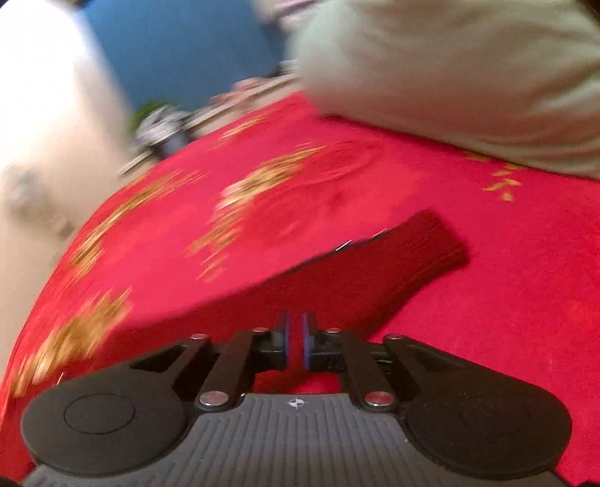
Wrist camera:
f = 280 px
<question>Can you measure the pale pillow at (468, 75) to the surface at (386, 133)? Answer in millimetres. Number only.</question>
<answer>244</answer>
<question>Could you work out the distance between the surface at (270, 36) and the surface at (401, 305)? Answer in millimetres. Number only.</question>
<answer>2272</answer>
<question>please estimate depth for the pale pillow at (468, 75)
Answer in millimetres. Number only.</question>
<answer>231</answer>
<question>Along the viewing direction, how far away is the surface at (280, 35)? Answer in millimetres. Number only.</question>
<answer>1654</answer>
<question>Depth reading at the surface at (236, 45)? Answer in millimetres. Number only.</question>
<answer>1703</answer>
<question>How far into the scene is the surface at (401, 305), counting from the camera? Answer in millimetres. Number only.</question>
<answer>210</answer>
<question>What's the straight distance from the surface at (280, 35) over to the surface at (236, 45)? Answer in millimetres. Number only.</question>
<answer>347</answer>
